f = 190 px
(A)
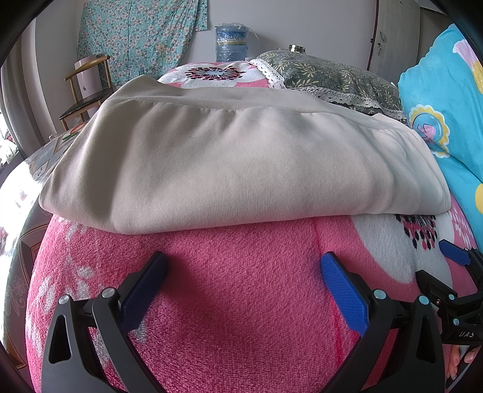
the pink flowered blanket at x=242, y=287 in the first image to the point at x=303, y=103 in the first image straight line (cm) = 18.5
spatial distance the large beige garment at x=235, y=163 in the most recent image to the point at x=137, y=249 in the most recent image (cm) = 8.3
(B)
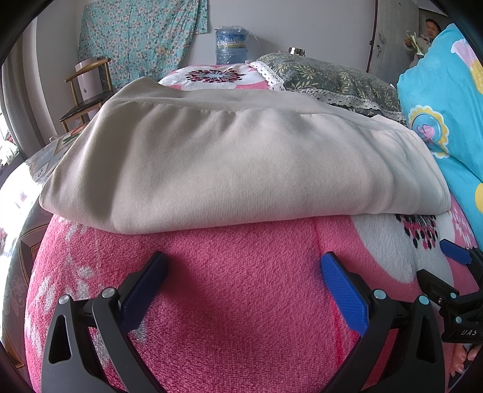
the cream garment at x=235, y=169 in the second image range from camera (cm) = 10.4
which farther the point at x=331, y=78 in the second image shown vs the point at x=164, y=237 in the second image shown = point at x=331, y=78 in the second image shown
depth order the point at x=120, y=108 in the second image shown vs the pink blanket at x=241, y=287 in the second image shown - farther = point at x=120, y=108 in the second image shown
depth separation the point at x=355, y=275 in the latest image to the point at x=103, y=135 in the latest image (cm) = 3.7
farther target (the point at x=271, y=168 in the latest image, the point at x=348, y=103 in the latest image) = point at x=348, y=103 in the latest image
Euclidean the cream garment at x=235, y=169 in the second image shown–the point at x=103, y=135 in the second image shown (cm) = 11.2
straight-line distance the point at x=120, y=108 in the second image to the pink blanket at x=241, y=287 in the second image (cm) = 16.9
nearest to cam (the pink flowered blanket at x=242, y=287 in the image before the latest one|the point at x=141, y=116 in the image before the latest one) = pink flowered blanket at x=242, y=287 in the image before the latest one
